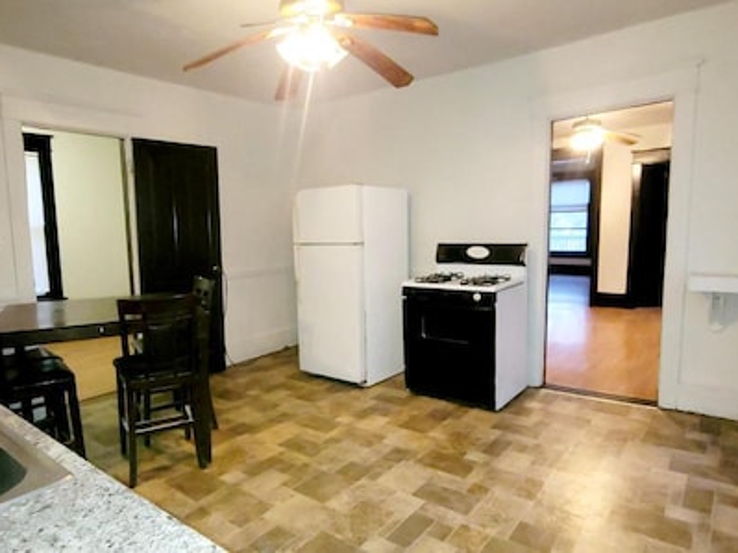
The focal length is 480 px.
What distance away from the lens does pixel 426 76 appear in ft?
13.2

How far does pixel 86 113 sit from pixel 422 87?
2.66 m

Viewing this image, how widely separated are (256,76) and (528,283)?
107 inches

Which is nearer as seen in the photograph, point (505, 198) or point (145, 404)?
point (145, 404)

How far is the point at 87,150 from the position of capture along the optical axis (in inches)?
220

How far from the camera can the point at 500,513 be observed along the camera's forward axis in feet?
7.14

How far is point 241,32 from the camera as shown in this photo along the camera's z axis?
2.95 meters

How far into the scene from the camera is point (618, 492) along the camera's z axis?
233cm

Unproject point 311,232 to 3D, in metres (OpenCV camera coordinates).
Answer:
(-0.48, -0.37, 3.96)

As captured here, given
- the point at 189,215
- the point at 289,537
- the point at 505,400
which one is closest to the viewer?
the point at 289,537

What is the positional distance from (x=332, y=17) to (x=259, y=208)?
2.85m

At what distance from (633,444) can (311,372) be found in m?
2.41

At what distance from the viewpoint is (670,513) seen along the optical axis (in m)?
2.16

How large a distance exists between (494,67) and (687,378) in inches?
102

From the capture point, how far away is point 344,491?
7.76 feet

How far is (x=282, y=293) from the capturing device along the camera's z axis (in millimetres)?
4993

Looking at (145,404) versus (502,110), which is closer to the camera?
(145,404)

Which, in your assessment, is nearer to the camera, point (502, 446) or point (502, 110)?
point (502, 446)

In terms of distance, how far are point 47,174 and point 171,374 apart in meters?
4.19

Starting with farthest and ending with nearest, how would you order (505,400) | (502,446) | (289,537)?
(505,400), (502,446), (289,537)

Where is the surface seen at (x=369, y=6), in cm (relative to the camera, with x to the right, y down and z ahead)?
(0, -150, 266)

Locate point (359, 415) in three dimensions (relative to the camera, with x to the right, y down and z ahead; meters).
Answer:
(-0.07, 0.96, 3.30)

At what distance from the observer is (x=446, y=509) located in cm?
221
